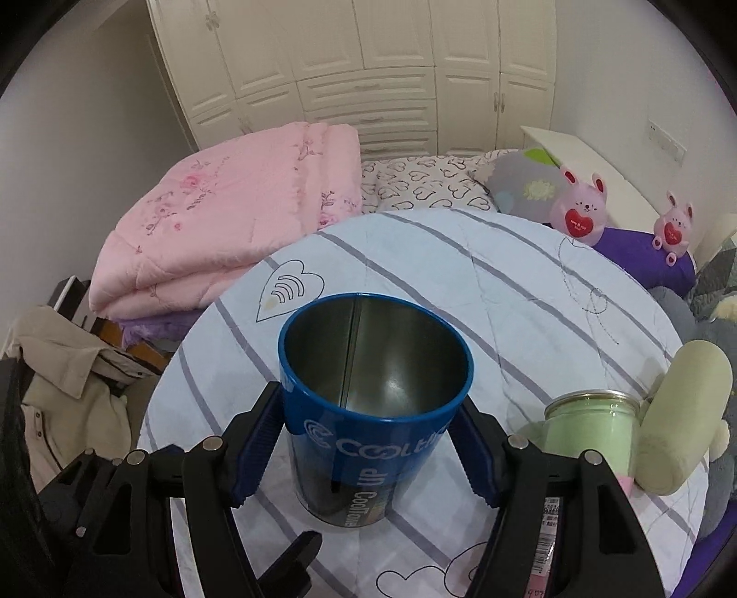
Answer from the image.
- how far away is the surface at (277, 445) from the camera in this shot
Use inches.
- 6.8 inches
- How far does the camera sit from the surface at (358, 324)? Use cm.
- 12.3 centimeters
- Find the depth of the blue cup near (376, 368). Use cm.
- 13.2 centimeters
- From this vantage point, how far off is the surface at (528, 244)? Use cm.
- 24.5 centimeters
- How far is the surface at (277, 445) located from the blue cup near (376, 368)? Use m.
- 0.100 meters
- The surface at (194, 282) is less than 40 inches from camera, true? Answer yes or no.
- yes
